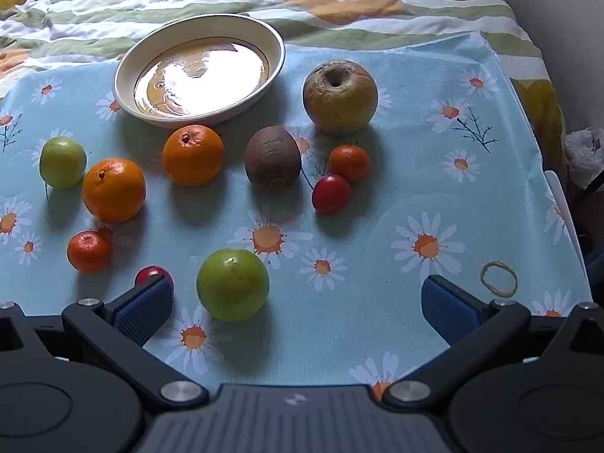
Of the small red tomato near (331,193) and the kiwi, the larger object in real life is the kiwi.
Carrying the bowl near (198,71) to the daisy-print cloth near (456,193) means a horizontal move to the right in the frame.
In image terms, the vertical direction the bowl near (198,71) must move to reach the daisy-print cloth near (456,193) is down.
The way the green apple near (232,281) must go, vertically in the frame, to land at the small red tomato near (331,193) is up.
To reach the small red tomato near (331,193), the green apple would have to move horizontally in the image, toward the right.
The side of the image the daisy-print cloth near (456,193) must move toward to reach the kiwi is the left.
